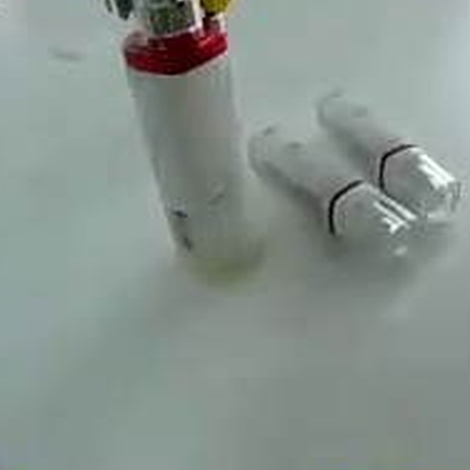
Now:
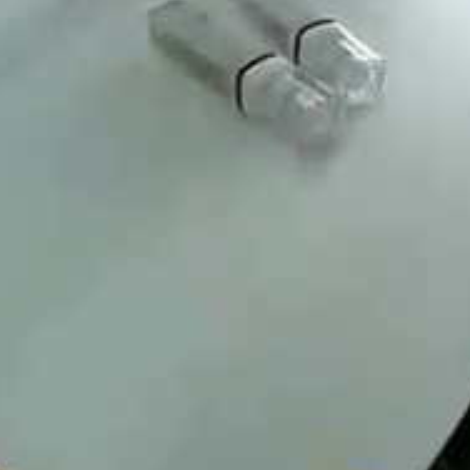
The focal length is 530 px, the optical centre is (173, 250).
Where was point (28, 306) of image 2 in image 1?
[146, 407]
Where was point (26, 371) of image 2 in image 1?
[143, 464]
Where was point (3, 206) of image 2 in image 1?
[121, 317]
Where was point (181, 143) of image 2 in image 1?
[280, 264]
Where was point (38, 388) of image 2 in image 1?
out of view
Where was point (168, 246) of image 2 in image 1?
[270, 358]
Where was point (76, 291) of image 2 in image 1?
[189, 396]
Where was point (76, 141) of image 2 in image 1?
[185, 260]
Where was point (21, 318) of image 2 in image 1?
[139, 418]
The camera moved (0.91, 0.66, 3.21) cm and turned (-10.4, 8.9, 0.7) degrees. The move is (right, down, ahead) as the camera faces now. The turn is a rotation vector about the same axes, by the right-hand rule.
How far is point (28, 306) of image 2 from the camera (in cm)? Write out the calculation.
In image 1: (146, 407)
Lens distortion: too large to triangulate
Depth by eye ≈ 20.3 cm
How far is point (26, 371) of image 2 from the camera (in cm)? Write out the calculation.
In image 1: (143, 464)
Lens distortion: too large to triangulate
Depth by eye ≈ 18.7 cm
